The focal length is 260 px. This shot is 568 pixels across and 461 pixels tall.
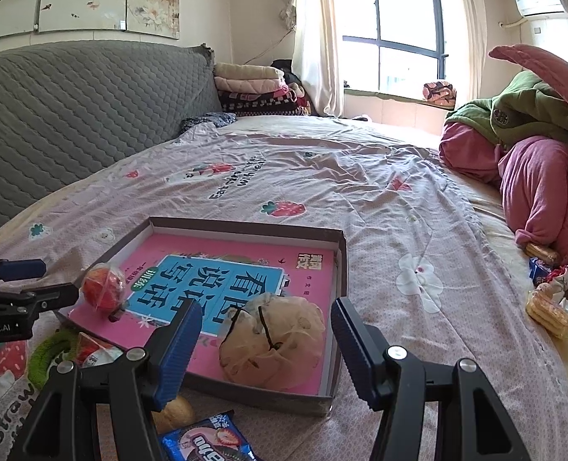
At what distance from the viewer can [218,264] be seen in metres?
0.32

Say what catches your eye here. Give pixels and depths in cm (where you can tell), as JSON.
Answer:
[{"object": "mesh pouch", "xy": [271, 341]}, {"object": "red snack packet", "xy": [93, 352], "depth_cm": 13.8}, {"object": "blue cookie packet", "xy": [216, 454], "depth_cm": 10.6}]

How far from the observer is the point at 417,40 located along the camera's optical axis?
2.35 meters

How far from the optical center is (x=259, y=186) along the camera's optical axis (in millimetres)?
529

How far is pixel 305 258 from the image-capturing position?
32.3 centimetres

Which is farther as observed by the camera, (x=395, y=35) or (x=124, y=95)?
(x=395, y=35)

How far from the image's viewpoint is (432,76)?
2539 millimetres

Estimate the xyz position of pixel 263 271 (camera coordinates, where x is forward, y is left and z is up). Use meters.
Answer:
(0.304, 0.024, -0.049)

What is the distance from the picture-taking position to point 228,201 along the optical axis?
483 mm

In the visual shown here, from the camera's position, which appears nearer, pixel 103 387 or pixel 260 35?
pixel 103 387

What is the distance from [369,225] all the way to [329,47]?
2.50 meters

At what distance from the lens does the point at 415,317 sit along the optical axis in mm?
232

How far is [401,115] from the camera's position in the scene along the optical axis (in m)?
2.41

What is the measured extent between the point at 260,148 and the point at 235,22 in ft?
8.03

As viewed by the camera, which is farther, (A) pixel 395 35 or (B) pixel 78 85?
(A) pixel 395 35

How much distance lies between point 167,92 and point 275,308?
1378 mm

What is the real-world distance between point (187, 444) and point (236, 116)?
1.83 m

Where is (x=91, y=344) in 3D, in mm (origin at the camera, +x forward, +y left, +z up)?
(146, 150, -89)
